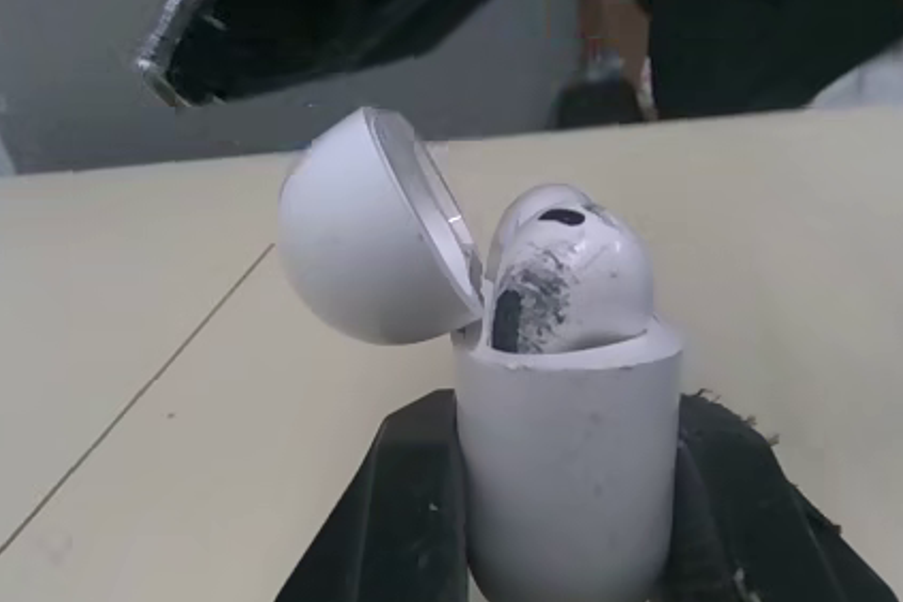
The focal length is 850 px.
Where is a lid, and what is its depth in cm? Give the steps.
Location: (376, 244)
Edge pixels: (321, 137), (422, 339)
Size in the image = sqrt((422 - 321)^2 + (339 - 137)^2) = 226 px
Actual size ≈ 2.0 cm
Depth = focal length * actual size / size in the image = 850 * 2.0 / 226 = 7.5 cm
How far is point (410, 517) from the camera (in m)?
0.066
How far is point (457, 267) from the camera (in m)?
0.073
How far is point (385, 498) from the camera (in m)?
0.068
